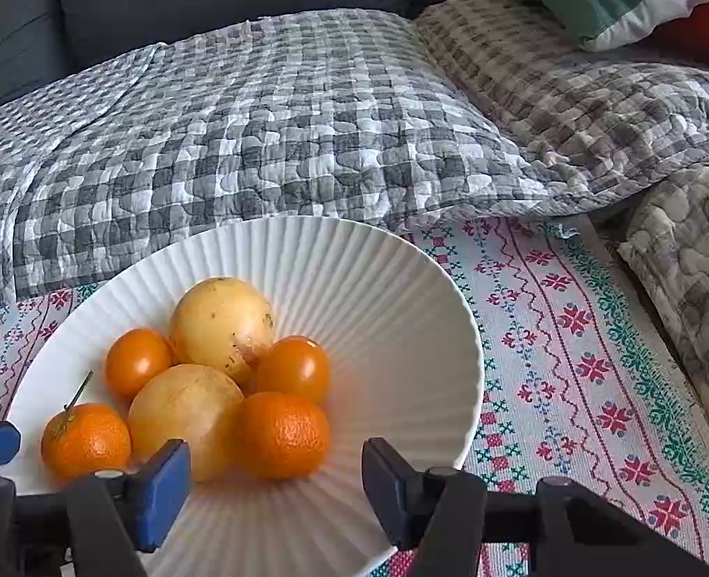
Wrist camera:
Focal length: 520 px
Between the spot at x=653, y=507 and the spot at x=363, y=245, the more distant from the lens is the spot at x=363, y=245.
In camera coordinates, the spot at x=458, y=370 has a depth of 7.4 inches.
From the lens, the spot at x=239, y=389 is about 8.2 inches away.
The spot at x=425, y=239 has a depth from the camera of 12.3 inches.
